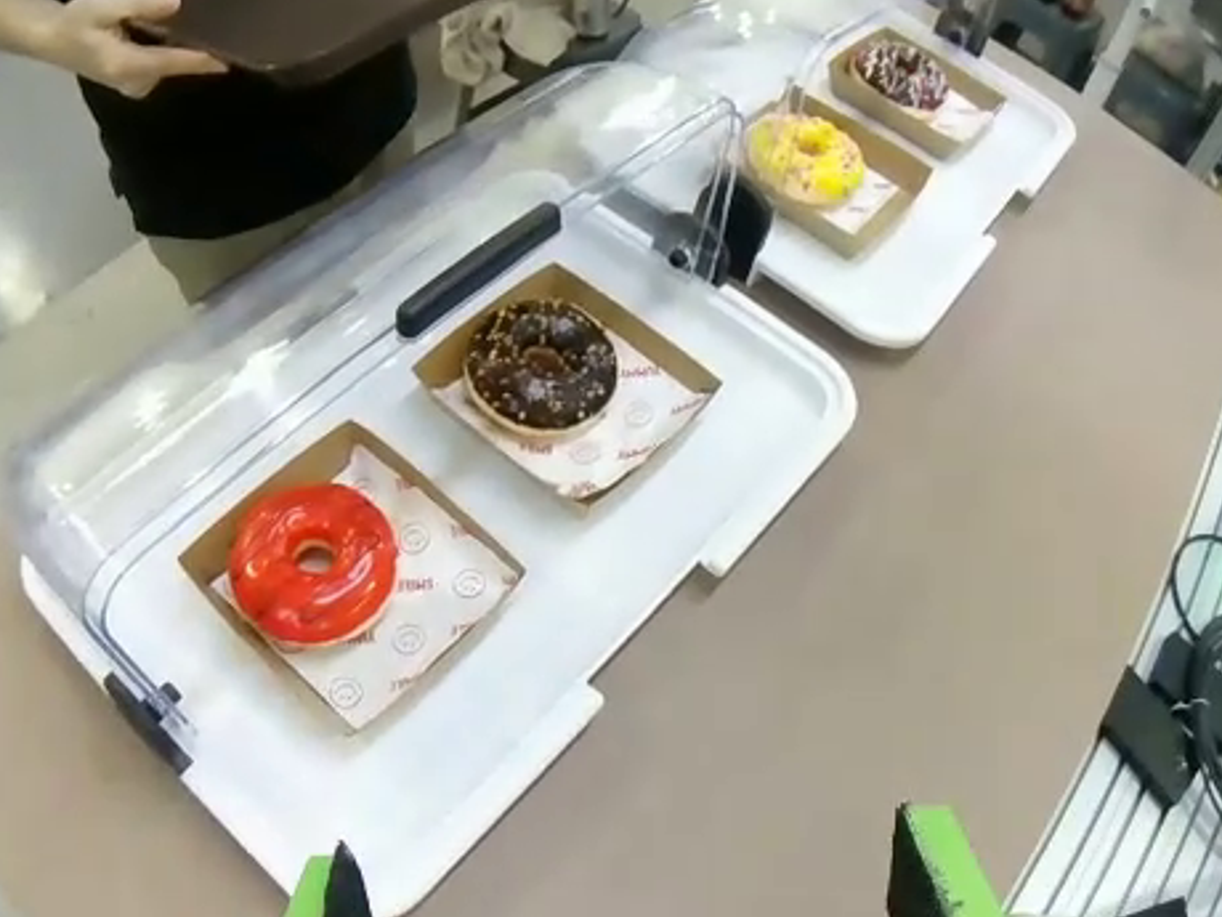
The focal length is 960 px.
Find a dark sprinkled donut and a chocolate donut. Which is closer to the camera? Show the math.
Dark sprinkled donut: pixel (907, 75), depth ~ 75.0 cm
Chocolate donut: pixel (543, 365), depth ~ 56.7 cm
Compare the depths: 56.7 < 75.0
Closer to the camera: chocolate donut
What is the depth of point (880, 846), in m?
0.49
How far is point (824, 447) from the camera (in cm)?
57.1
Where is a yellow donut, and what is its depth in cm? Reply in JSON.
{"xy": [806, 158], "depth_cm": 66.8}
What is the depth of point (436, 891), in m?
0.47
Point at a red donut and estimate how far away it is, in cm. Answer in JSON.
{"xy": [314, 562], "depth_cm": 51.0}
